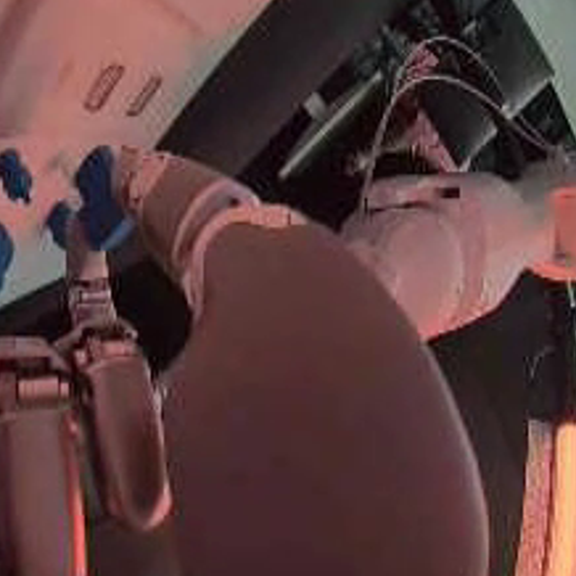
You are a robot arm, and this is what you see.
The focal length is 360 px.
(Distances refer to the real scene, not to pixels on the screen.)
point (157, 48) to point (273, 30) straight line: 13.5 centimeters.
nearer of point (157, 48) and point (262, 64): Point (157, 48).
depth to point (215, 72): 23.7 centimeters.
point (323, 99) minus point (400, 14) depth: 100.1 centimeters.
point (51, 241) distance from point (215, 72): 15.9 centimeters.
